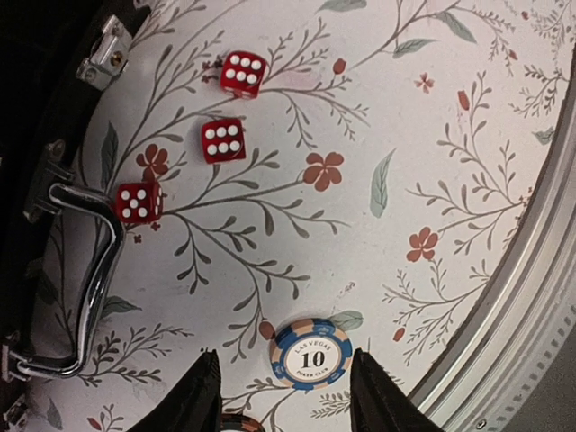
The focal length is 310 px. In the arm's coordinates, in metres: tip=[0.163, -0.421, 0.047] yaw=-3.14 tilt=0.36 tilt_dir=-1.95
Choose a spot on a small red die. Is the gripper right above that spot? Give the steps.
Small red die: at (245, 67)
Spot straight below the gripper: (273, 313)
Offset right in the image ≈ -0.012 m
Offset up in the image ≈ 0.104 m
Image right, in the arm's axes = (cos(yaw), sin(yaw)) = (cos(-3.14), sin(-3.14)) = (-1.000, -0.002)
Image up, in the arm's axes = (-sin(yaw), cos(yaw)) = (0.002, -1.000)
Move = offset right * image right + offset up * image up = -0.012 * (-1.000, -0.002) + 0.104 * (0.002, -1.000) = (0.012, -0.104) m
Target = tip + move = (0.163, -0.421) + (0.012, -0.104) = (0.175, -0.525) m
Distance to move = sqrt(0.012^2 + (-0.104)^2) = 0.105 m
Lined up (within 0.02 m)? 0.105 >= 0.02, so no
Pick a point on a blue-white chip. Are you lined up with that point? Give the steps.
Blue-white chip: at (310, 350)
Spot straight below the gripper: (273, 313)
Offset right in the image ≈ 0.017 m
Offset up in the image ≈ -0.018 m
Image right, in the arm's axes = (cos(yaw), sin(yaw)) = (cos(-3.14), sin(-3.14)) = (-1.000, -0.002)
Image up, in the arm's axes = (-sin(yaw), cos(yaw)) = (0.002, -1.000)
Move = offset right * image right + offset up * image up = 0.017 * (-1.000, -0.002) + (-0.018) * (0.002, -1.000) = (-0.017, 0.018) m
Target = tip + move = (0.163, -0.421) + (-0.017, 0.018) = (0.146, -0.403) m
Distance to move = sqrt((-0.017)^2 + 0.018^2) = 0.025 m
Lined up (within 0.02 m)? 0.025 >= 0.02, so no
